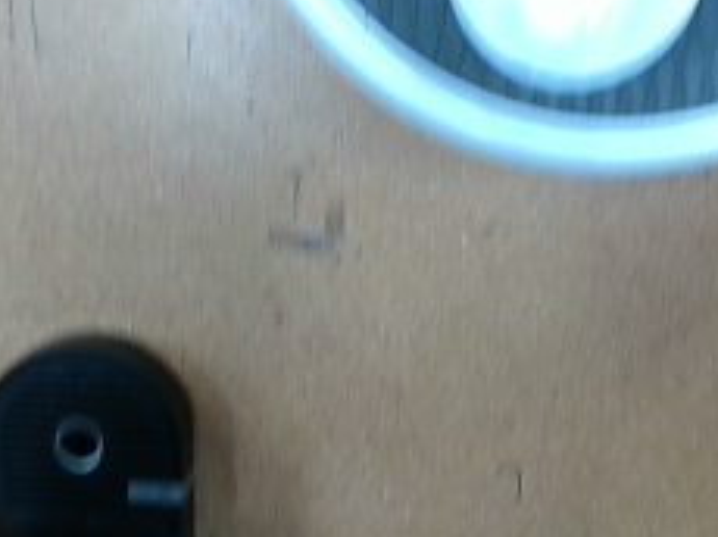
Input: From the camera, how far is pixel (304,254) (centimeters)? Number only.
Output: 55.6
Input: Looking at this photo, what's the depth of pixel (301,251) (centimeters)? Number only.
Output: 55.6
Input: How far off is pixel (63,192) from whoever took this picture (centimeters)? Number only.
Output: 55.9
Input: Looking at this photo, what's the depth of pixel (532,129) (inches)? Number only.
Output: 13.5
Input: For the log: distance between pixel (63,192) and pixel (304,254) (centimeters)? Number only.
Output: 14.2
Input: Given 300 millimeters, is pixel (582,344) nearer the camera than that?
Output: Nope.
